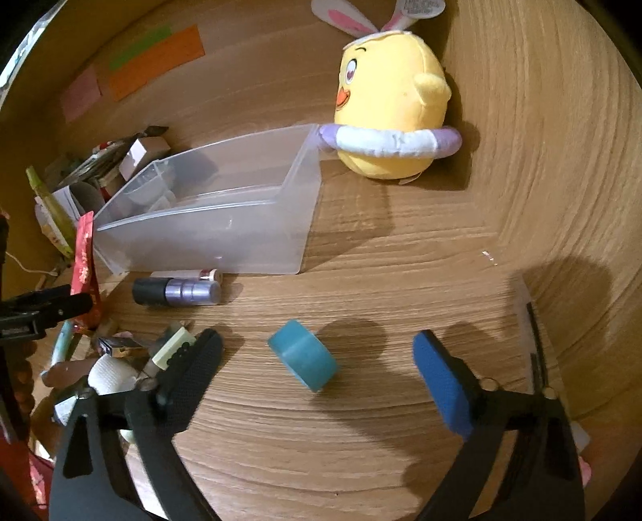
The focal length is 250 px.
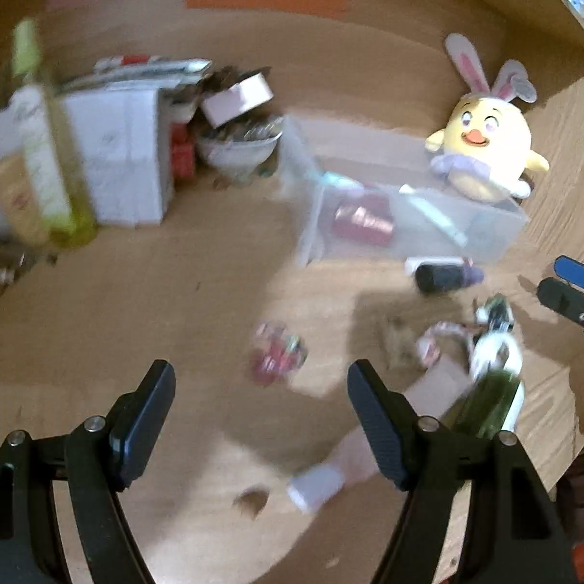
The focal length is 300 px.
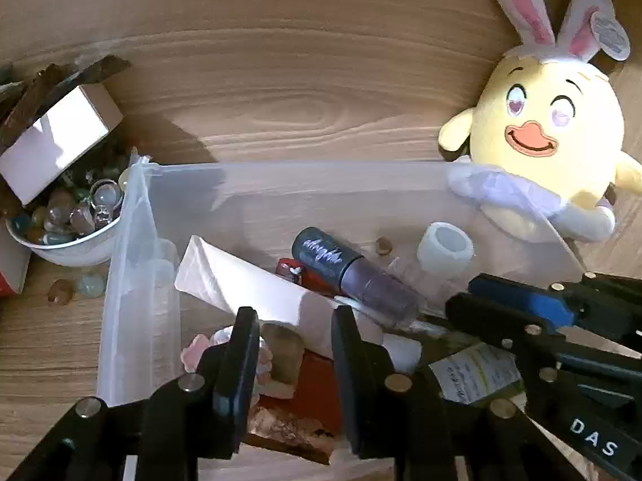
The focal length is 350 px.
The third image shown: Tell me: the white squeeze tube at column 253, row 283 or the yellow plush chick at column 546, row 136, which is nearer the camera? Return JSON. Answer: {"answer": "white squeeze tube"}
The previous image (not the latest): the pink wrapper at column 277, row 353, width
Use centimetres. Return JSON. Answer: {"answer_cm": 3.5}
